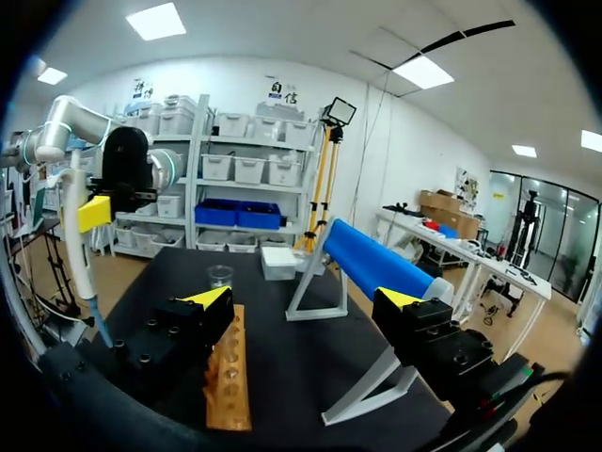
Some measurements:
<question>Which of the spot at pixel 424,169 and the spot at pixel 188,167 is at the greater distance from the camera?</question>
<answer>The spot at pixel 424,169.</answer>
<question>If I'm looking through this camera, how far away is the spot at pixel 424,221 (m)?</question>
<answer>1.97 m.</answer>
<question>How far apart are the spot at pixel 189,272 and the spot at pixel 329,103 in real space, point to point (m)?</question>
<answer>2.52 m.</answer>
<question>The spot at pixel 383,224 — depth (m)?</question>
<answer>2.90 m.</answer>
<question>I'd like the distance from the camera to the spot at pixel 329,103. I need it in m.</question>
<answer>2.28 m.</answer>
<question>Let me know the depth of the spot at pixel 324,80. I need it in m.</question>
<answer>2.17 m.</answer>
